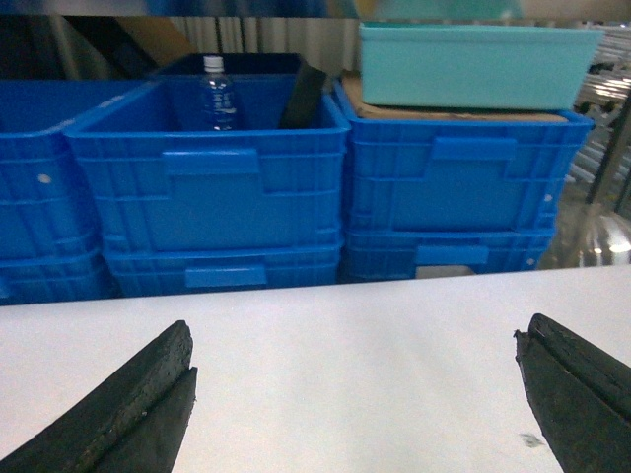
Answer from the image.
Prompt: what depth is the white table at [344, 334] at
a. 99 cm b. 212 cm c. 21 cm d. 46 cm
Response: d. 46 cm

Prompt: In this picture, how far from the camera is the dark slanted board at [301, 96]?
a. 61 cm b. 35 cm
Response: a. 61 cm

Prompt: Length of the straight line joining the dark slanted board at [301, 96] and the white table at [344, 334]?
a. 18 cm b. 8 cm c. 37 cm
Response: c. 37 cm

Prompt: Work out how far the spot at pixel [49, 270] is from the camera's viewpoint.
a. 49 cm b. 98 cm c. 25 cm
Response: a. 49 cm

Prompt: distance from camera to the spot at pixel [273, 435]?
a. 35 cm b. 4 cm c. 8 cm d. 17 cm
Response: a. 35 cm

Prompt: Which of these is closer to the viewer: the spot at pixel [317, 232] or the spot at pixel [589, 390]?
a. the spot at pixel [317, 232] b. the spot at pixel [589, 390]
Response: b. the spot at pixel [589, 390]

